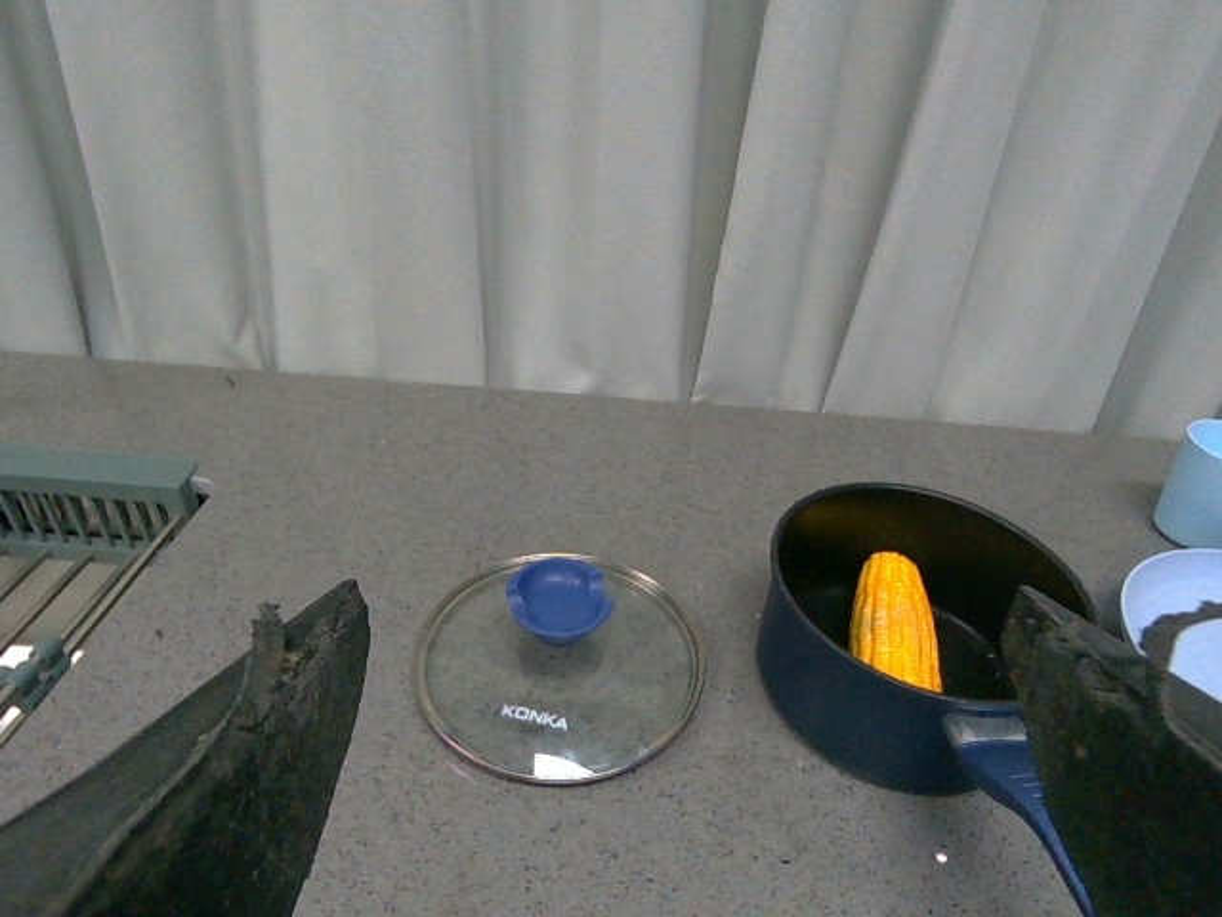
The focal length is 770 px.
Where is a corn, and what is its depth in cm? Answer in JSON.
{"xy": [892, 639], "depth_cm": 41.0}
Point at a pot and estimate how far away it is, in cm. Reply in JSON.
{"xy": [902, 736], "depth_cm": 36.7}
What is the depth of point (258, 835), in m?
0.074
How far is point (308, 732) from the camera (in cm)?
8.1
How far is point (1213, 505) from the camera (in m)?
0.561
